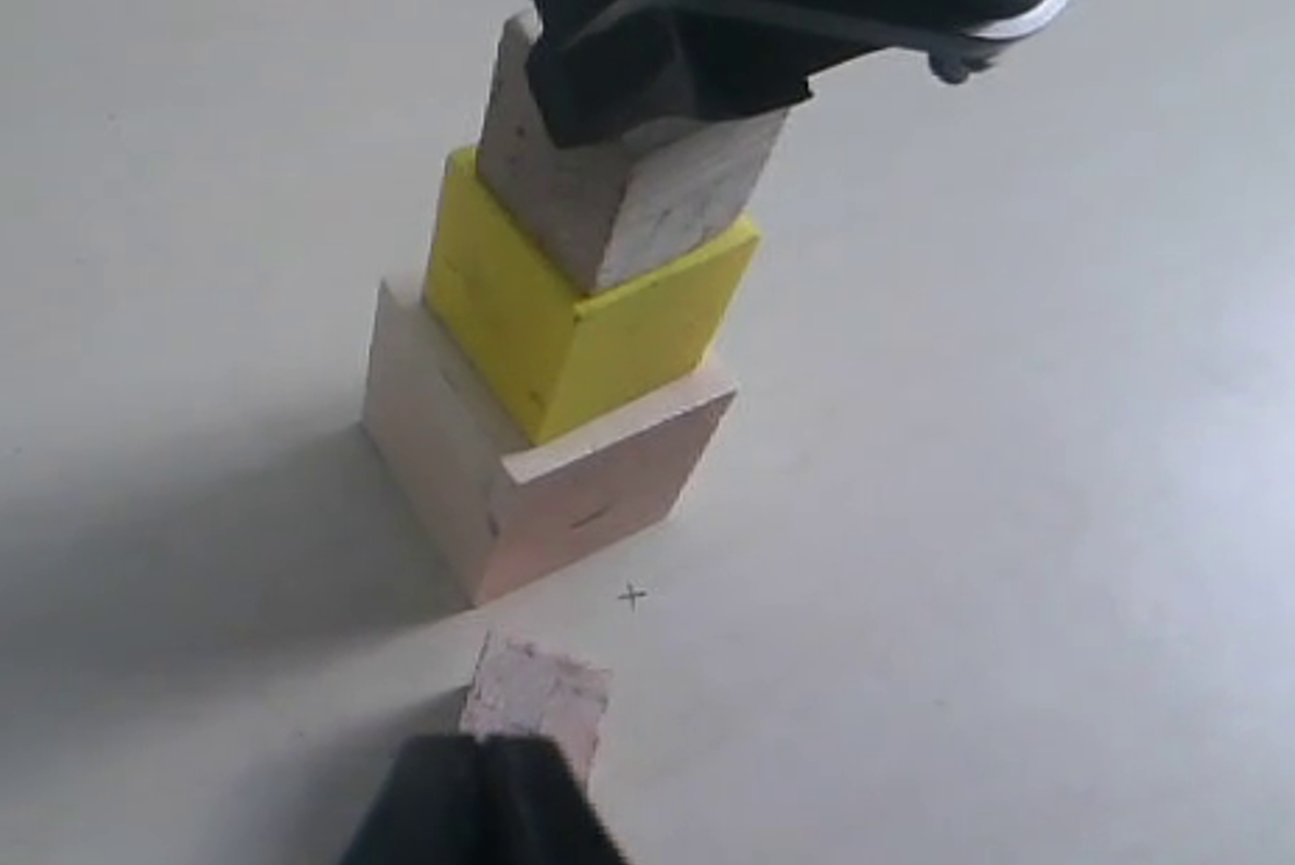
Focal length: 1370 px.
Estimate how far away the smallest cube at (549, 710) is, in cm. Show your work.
Physical span: about 3.8 cm
Endpoints: (471, 683), (600, 728)
Span in the image = sqrt((600 - 471)^2 + (728 - 683)^2) = 137 px
Depth = focal length * physical span / span in the image = 1370 * 3.8 / 137 = 38.0 cm
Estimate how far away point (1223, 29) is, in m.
0.66
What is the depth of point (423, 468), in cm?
43.7
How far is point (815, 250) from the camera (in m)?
0.55
